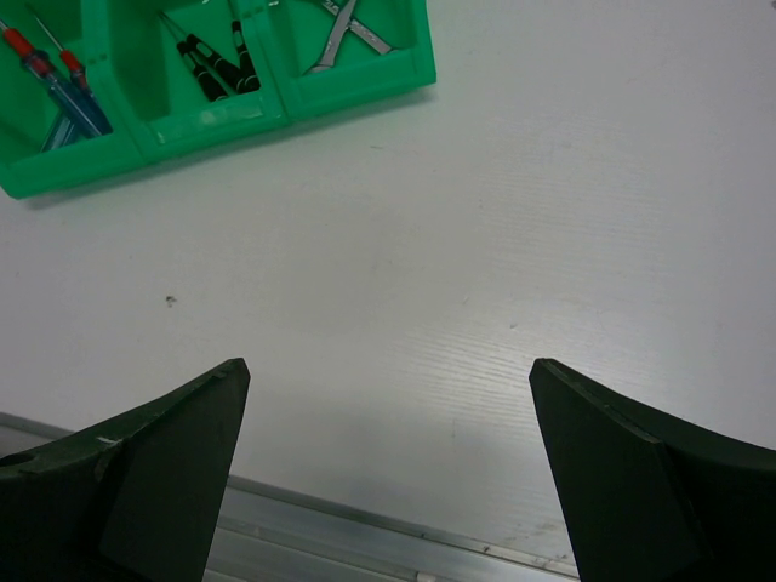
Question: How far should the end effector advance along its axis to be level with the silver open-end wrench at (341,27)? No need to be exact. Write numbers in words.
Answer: thirty-six centimetres

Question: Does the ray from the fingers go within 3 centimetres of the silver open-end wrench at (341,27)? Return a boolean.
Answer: false

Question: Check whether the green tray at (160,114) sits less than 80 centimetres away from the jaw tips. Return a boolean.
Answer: true

